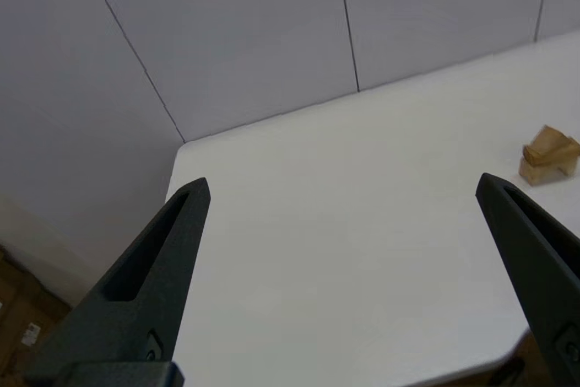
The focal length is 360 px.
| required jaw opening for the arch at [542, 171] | 7.7 centimetres |
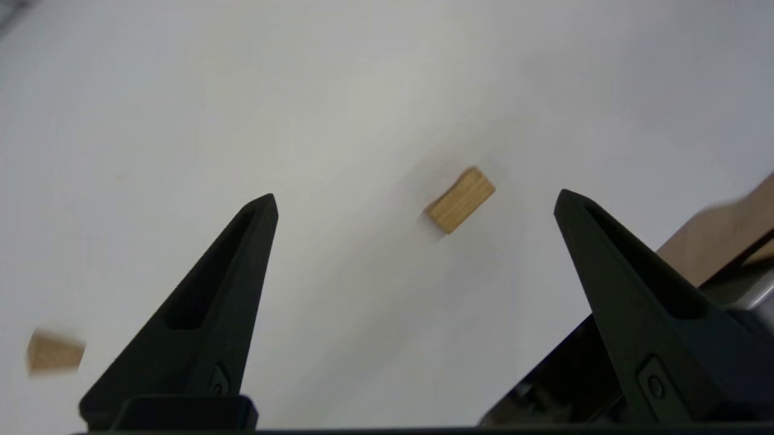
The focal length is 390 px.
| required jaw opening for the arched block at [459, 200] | 3.0 centimetres |
